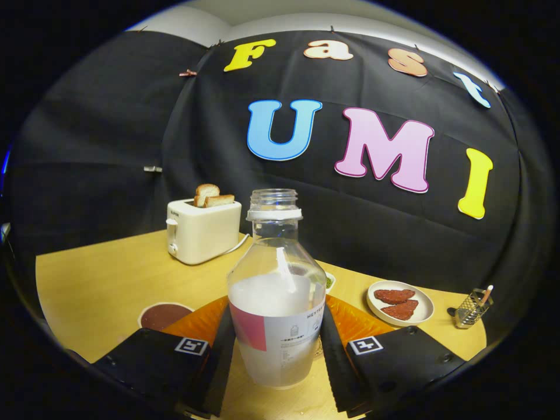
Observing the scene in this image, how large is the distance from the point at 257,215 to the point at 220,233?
0.45m

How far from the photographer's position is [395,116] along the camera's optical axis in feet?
1.73

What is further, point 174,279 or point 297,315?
point 174,279

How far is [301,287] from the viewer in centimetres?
9.1

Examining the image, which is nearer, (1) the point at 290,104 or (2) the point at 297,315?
(2) the point at 297,315

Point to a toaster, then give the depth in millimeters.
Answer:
(203, 230), 449 millimeters

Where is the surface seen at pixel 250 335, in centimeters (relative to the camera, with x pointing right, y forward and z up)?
(-1.7, 8.8, -8.3)

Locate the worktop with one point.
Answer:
[95,280]

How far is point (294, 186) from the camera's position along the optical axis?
0.72 metres

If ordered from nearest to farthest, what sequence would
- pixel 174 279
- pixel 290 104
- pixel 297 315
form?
pixel 297 315 → pixel 174 279 → pixel 290 104

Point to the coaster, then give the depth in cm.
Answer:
(163, 315), 16.0 cm

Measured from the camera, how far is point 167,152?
3.161 feet

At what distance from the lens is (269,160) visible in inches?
29.46

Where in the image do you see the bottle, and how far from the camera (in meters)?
[276,291], 0.089 meters

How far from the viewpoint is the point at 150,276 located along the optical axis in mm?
343

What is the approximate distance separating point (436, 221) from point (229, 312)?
28.25 inches

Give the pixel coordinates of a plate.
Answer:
[422,312]

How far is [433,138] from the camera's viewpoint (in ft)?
1.57

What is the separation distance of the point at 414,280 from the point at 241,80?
131.2cm

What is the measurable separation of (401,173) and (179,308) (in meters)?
0.71

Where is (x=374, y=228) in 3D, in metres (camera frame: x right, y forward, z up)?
(0.331, 0.613, -0.071)

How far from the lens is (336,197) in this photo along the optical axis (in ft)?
2.16
